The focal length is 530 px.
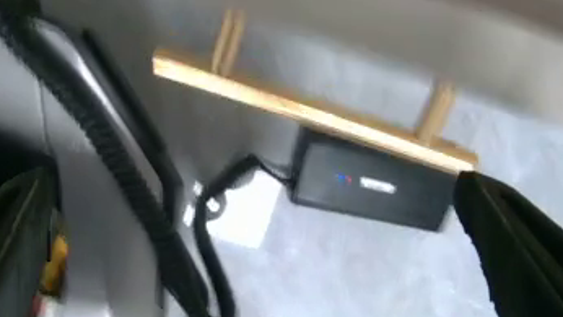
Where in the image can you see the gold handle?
[311, 111]

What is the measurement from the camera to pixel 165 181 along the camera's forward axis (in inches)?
18.25

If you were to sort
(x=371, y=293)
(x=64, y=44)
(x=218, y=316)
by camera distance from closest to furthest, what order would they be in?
1. (x=64, y=44)
2. (x=218, y=316)
3. (x=371, y=293)

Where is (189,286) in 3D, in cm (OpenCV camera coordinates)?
(-8.8, 12.2, 49.3)

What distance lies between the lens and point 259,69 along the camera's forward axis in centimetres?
65.2

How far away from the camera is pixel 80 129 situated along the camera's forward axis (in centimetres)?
41.7

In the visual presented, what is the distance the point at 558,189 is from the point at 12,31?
2.207 feet

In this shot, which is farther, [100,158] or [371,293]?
[371,293]

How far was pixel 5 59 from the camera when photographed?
0.393 m

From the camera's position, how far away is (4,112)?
0.410 meters

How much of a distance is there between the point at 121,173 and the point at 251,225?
31.8cm

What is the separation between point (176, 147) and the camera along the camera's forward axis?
687mm

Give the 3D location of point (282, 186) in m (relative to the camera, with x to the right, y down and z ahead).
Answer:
(-0.001, 0.038, 0.713)

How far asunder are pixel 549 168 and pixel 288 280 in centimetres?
36.9

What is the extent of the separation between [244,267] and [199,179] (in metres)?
0.148

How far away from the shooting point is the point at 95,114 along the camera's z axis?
41.4 cm

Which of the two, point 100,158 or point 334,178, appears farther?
point 334,178

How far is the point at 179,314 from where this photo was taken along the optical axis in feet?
1.768
